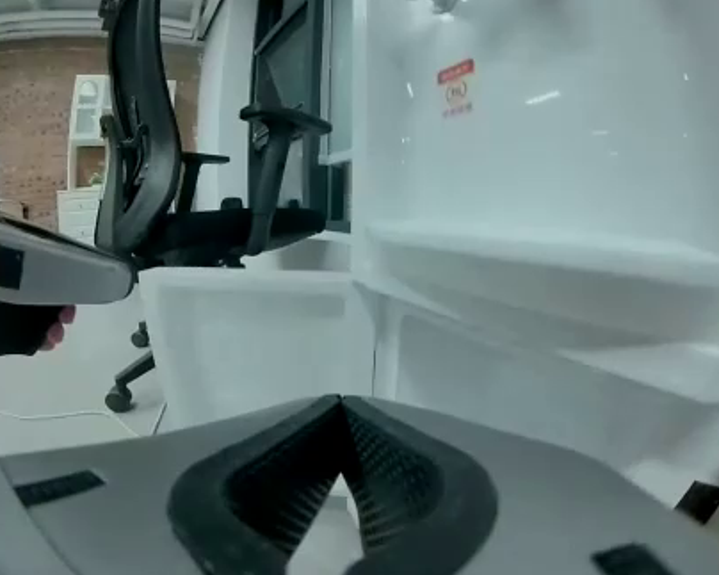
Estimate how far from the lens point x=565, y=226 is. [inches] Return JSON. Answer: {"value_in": 4.9}
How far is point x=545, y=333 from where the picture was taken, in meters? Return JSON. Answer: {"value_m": 0.117}
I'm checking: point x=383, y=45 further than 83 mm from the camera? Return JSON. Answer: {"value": true}
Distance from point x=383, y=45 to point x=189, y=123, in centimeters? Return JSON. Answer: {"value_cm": 306.7}
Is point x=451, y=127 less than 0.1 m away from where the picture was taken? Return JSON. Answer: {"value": false}
